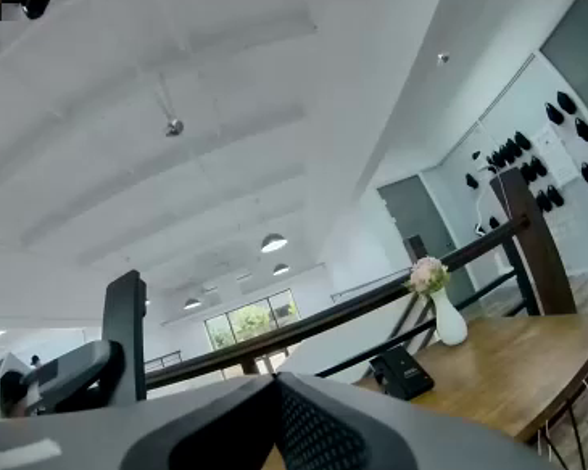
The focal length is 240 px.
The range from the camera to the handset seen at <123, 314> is 0.197 m.
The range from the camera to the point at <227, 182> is 4.723 m.
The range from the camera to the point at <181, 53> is 2.265 m.
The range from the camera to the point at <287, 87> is 3.342 m.
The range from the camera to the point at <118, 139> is 2.853 m.
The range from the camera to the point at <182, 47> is 2.205 m.
